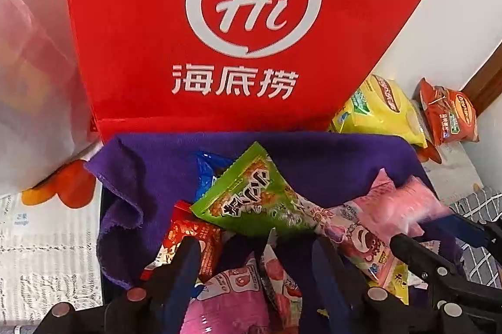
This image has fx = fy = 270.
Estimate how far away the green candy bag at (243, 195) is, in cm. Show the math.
Physical size ≈ 6.3 cm
Opposite edges: (222, 174), (282, 234)
Apparent size = √((282 - 222)² + (234 - 174)²) = 85 px
Distance = focal length × physical size / apparent size = 270 × 6.3 / 85 = 20.0 cm
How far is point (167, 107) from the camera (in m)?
0.197
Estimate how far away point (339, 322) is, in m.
0.077
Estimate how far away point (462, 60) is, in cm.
37.3
